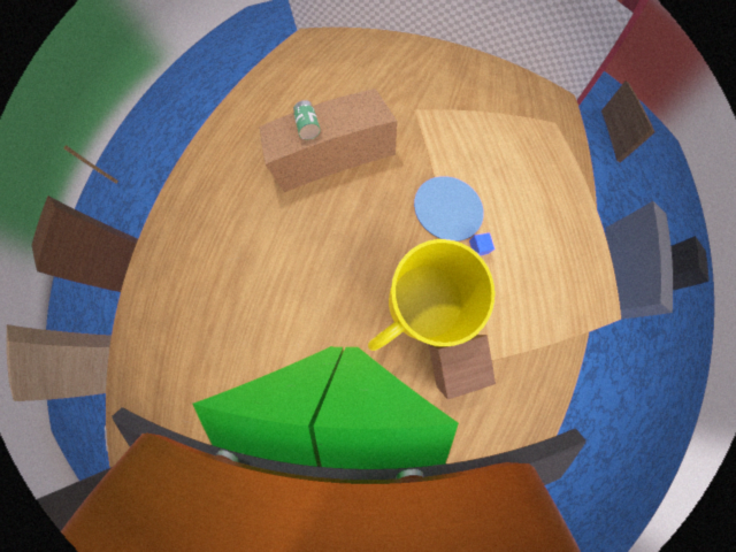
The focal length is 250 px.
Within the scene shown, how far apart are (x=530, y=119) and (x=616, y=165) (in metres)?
2.268

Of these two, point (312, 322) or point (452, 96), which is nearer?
point (312, 322)

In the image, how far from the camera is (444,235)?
0.295 m

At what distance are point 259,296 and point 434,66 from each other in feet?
1.790

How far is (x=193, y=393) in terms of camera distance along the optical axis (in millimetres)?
276

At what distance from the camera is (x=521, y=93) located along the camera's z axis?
355 millimetres

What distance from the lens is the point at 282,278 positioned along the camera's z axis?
301mm

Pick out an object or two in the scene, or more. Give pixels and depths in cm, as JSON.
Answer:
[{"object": "battery", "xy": [306, 120], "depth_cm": 23.6}, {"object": "coaster", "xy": [449, 208], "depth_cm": 30.2}, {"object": "box", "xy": [335, 146], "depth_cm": 27.3}, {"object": "cube", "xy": [462, 367], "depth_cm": 21.8}, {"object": "mug", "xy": [439, 294], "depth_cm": 28.1}]

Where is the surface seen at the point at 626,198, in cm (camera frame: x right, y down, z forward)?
(217.6, -65.4, 120.4)

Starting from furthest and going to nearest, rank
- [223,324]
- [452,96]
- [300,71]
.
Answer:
[300,71] > [452,96] > [223,324]

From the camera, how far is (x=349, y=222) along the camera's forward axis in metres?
0.311

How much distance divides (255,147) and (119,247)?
1103 millimetres

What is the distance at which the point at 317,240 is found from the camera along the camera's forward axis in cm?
30.8

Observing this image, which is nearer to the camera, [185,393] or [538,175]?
[185,393]

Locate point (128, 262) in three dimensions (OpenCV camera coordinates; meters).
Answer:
(-1.220, -0.067, 0.846)

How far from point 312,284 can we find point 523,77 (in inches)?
25.49

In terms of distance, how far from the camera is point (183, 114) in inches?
64.01

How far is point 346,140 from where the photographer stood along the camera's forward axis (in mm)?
270
